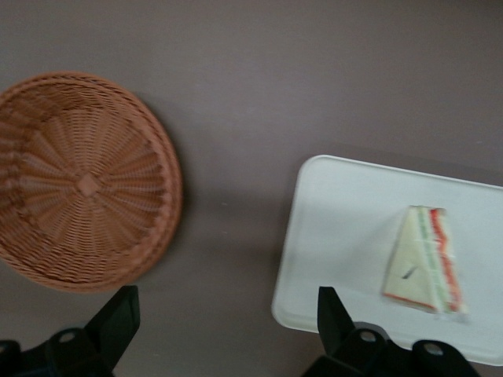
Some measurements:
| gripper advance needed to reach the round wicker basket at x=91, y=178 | 0.281 metres |
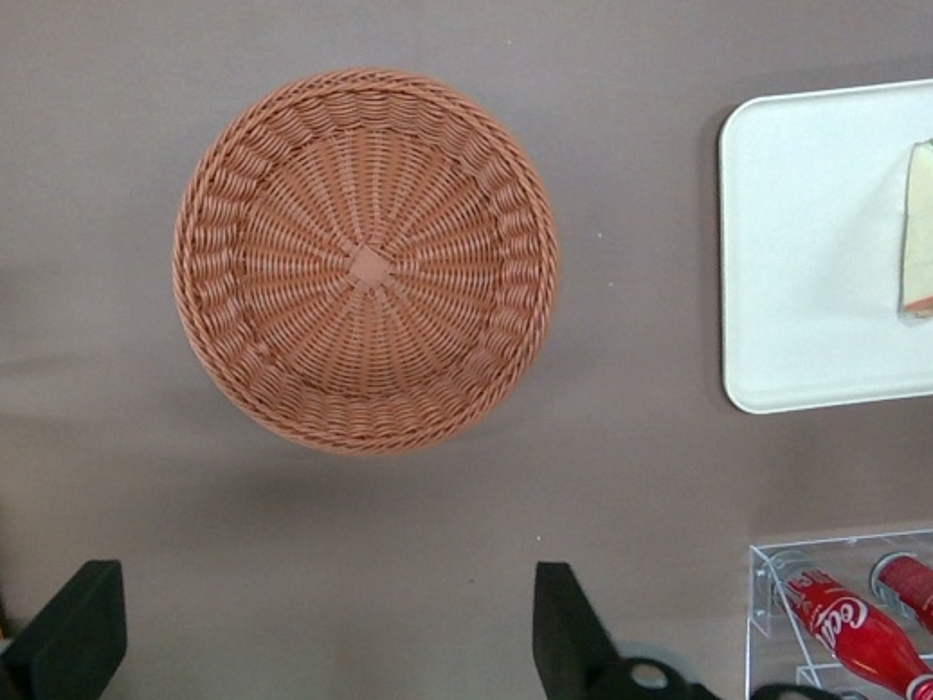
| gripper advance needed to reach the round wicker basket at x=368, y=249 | 0.421 metres |
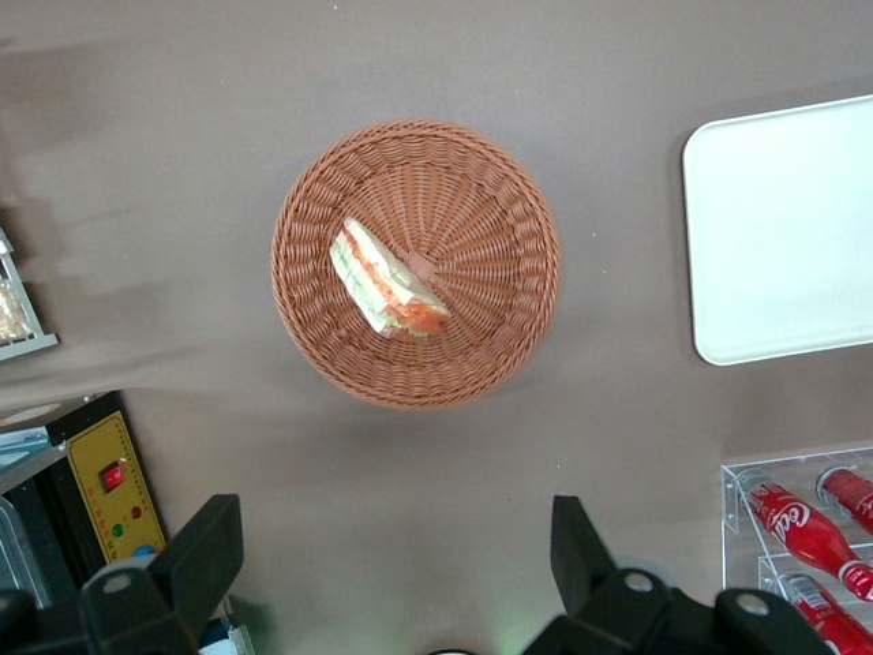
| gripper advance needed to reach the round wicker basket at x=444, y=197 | 0.424 metres |
